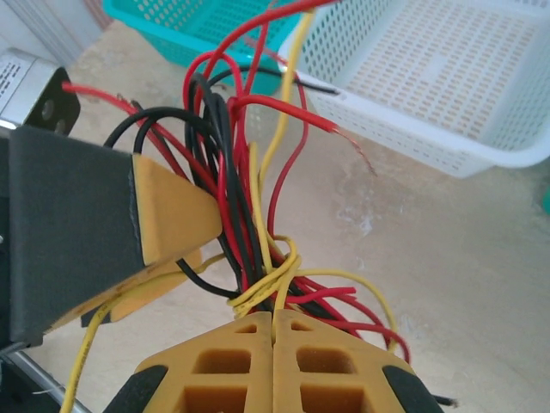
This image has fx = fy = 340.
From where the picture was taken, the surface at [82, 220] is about 10 cm away.
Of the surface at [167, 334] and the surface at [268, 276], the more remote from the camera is the surface at [167, 334].
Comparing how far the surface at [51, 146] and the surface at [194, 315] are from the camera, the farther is the surface at [194, 315].
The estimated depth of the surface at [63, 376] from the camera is 35 cm.
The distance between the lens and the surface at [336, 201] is 39 cm.
